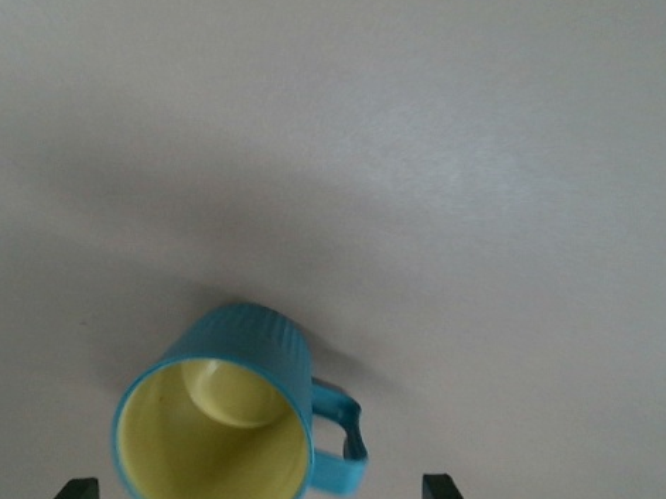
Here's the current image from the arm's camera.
Guess how far the surface at x=522, y=238 is from the lens. Report lengths in inches. Roughly is fine. Judging by eye, the surface at x=522, y=238 is 11 inches from the camera.
Checking: how far is the cup at x=217, y=434 from my camera right now? Report lengths in inches. Roughly is fine. From the lens, the cup at x=217, y=434 is about 11 inches away.
Guess how far the surface at x=276, y=192 is from the lens. Report lengths in inches. Roughly is fine. The depth at the surface at x=276, y=192 is 11 inches.
what depth is the surface at x=659, y=378 at
Report lengths in inches. Roughly is fine. The surface at x=659, y=378 sits 12 inches from the camera.
